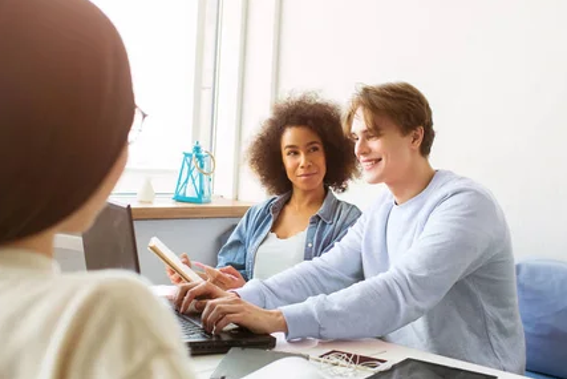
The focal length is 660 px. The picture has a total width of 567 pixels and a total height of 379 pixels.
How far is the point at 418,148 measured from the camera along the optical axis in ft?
5.91

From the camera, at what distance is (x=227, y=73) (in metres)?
3.33

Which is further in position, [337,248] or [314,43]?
[314,43]

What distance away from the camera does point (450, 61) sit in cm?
249

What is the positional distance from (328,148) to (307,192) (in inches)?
8.1

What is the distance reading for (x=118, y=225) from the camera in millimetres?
1366

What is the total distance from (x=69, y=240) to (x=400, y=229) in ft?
3.12

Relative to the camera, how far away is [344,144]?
2475mm

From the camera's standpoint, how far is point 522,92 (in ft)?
7.48

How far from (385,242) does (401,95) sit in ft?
1.32

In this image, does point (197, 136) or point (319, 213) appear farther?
point (197, 136)

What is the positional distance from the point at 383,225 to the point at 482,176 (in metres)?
0.75

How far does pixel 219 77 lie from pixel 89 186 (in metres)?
2.95

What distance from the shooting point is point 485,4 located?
2396 millimetres

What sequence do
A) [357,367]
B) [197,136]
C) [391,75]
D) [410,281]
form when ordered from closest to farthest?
[357,367] → [410,281] → [391,75] → [197,136]

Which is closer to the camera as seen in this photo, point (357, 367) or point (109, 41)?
point (109, 41)

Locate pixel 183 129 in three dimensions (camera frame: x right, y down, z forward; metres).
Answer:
(-0.50, -0.30, 3.31)

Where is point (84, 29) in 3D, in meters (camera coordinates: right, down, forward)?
(-0.15, -0.12, 0.48)

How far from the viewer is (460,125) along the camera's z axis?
2446mm

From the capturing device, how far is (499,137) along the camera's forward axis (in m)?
2.34

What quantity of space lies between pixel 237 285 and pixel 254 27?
1.74 m

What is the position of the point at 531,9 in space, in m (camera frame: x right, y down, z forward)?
(0.86, -0.62, 2.27)

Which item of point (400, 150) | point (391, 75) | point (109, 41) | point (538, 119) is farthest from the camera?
point (391, 75)
